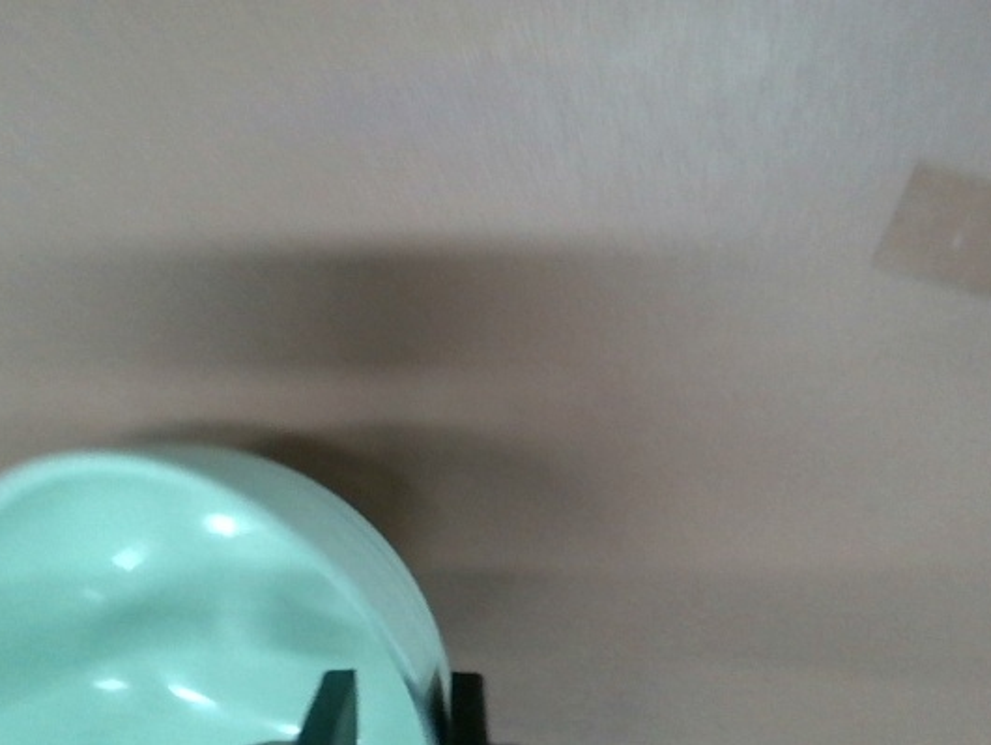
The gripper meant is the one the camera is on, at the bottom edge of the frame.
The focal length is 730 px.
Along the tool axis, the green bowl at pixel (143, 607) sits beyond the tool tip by 1.6in.
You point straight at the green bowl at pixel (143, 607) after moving 3.0in to the left and 0.5in up.
